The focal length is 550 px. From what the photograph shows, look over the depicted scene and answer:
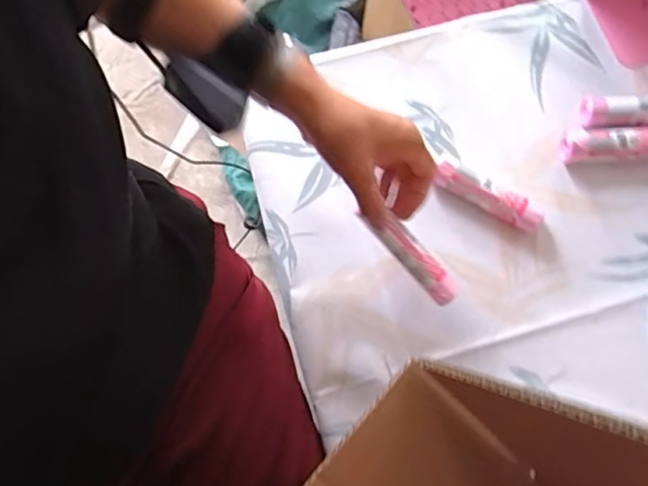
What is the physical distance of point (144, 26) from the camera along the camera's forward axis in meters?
0.411

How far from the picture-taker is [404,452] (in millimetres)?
386

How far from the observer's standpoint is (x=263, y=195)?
57.2cm

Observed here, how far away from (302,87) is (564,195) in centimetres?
32.9

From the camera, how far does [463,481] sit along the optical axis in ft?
1.306

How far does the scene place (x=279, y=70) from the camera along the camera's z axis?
408 mm

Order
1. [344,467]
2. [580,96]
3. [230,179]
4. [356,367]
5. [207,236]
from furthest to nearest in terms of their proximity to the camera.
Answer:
[230,179], [580,96], [356,367], [207,236], [344,467]

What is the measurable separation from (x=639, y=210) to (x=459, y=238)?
0.193 m

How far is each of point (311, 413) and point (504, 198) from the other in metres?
0.285

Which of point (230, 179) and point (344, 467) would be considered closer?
point (344, 467)

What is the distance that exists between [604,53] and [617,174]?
0.141m

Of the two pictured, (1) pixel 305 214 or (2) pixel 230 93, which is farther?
(1) pixel 305 214

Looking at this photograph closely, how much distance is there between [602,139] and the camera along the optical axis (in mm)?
576

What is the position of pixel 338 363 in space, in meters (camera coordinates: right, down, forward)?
(0.014, 0.117, 0.531)

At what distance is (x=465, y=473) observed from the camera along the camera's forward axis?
0.399 m

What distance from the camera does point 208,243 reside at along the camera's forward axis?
0.463 metres

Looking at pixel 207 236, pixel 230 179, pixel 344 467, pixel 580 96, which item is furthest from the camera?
pixel 230 179

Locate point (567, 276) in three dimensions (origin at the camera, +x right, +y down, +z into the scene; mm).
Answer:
(246, 34, 561)

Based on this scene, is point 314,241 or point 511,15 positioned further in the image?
point 511,15

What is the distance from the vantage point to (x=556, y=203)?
0.585m

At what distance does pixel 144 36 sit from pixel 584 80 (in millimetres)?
470

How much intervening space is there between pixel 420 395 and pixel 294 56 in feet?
0.883

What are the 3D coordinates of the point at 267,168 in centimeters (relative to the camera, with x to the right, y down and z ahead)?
(-6.0, -7.9, 57.7)
